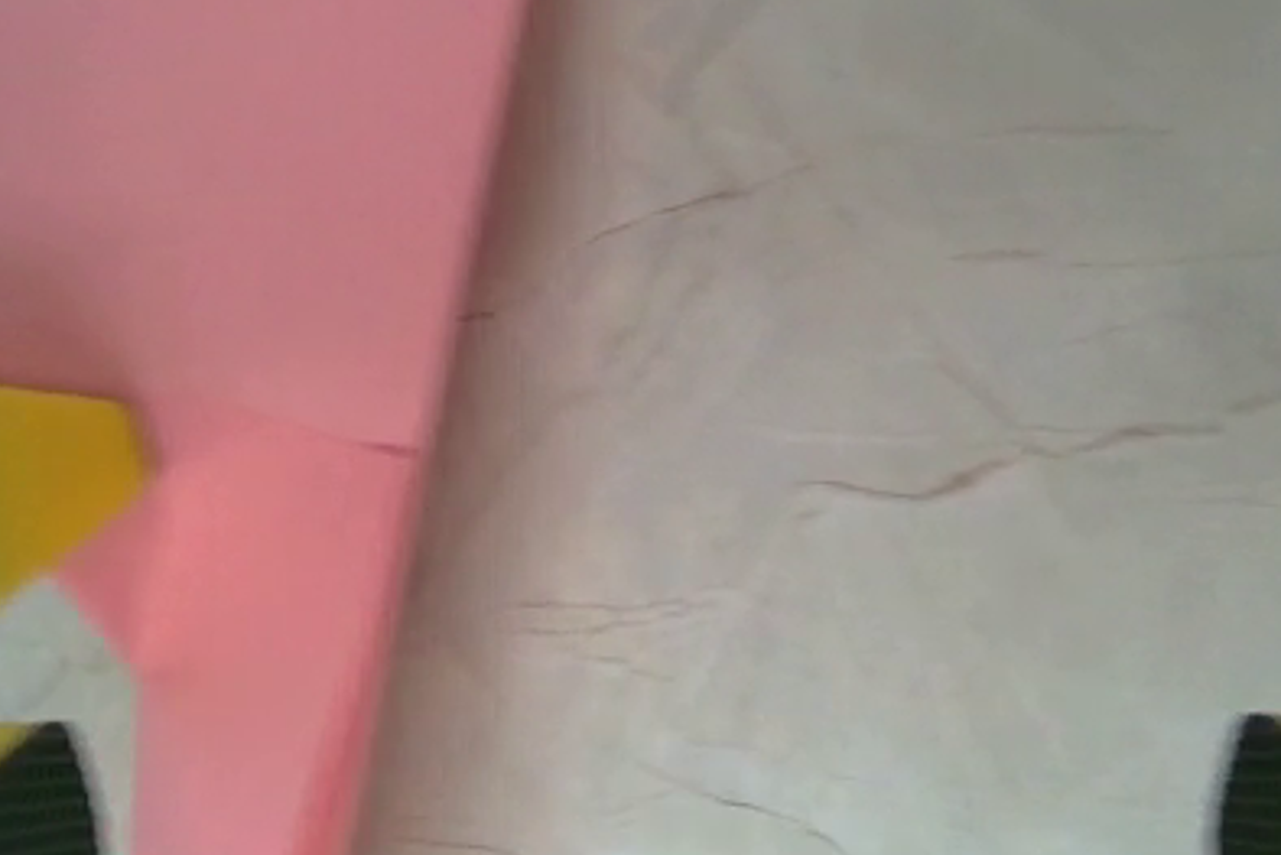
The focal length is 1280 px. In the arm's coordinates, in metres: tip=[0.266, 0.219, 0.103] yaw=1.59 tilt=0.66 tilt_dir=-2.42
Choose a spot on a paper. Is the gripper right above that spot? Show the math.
Paper: at (219, 8)
Spot straight below the gripper: (957, 571)
Offset right in the picture ≈ -0.106 m
Offset up in the picture ≈ 0.085 m
Picture right, in the arm's axes = (cos(yaw), sin(yaw)) = (cos(1.59), sin(1.59)) = (-0.019, 1.000)
Picture up, in the arm's axes = (-sin(yaw), cos(yaw)) = (-1.000, -0.019)
Move = offset right * picture right + offset up * picture up = -0.106 * (-0.019, 1.000) + 0.085 * (-1.000, -0.019) = (-0.083, -0.108) m
Target = tip + move = (0.266, 0.219) + (-0.083, -0.108) = (0.183, 0.111) m
Distance to move = sqrt((-0.083)^2 + (-0.108)^2) = 0.136 m
Lined up (within 0.02 m)? 0.136 >= 0.02, so no
